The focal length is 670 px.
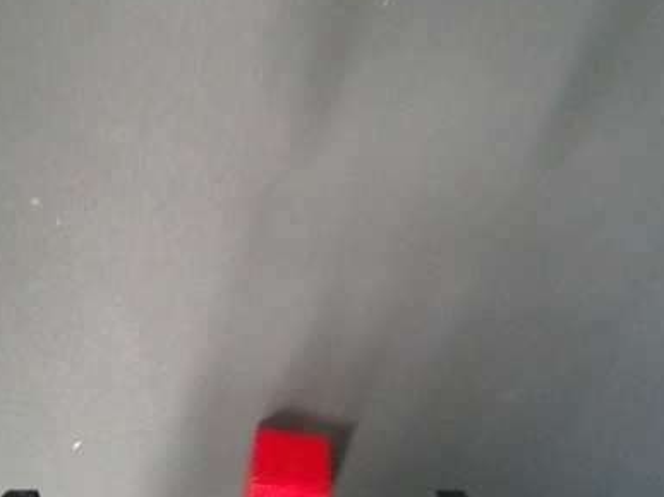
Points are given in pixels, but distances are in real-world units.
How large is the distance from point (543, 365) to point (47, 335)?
227 millimetres

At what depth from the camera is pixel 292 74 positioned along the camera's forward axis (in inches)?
10.03

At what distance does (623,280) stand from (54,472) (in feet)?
0.945

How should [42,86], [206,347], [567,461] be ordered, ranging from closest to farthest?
[42,86], [206,347], [567,461]

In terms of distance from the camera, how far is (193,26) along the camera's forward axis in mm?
248

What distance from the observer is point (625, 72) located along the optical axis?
0.256m

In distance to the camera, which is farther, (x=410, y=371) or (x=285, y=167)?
(x=410, y=371)

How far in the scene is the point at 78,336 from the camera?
11.75 inches

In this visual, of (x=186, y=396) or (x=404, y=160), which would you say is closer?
(x=404, y=160)

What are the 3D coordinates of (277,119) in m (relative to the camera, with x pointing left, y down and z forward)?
(0.022, -0.050, 0.261)

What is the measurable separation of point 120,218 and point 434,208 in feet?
0.429

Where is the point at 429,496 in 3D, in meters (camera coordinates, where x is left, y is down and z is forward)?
(-0.049, 0.124, 0.332)

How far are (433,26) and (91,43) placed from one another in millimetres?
128

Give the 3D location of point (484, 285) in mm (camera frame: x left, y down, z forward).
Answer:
(-64, 16, 288)

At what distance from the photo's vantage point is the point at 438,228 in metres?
0.278

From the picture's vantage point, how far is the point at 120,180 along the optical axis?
0.270 metres

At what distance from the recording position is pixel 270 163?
10.53 inches

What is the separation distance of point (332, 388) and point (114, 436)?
0.113 metres

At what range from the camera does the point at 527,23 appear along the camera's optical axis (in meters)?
0.249

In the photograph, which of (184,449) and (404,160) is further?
(184,449)

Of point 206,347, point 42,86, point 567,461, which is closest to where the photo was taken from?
point 42,86

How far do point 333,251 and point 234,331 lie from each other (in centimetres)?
6.0

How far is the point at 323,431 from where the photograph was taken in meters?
0.318
